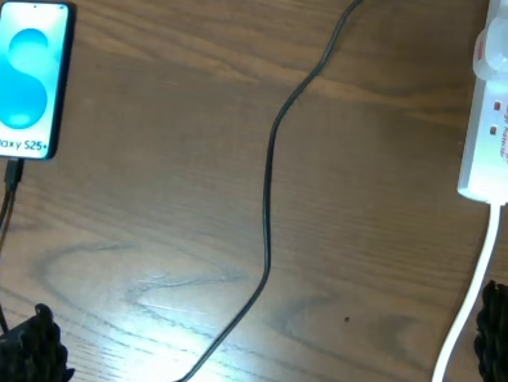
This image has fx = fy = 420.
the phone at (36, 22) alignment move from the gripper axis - Left 0.221 m, then up 0.048 m
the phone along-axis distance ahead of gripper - 0.366 m
